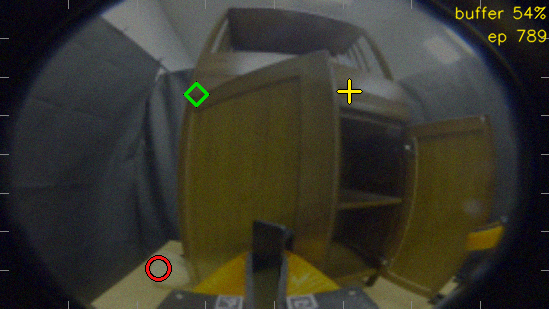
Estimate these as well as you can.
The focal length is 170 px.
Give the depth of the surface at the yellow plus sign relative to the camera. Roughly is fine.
9 inches.
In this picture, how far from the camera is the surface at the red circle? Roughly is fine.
6 inches.
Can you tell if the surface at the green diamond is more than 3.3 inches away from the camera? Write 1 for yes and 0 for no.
1
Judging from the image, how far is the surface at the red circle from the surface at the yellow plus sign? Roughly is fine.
16 inches.
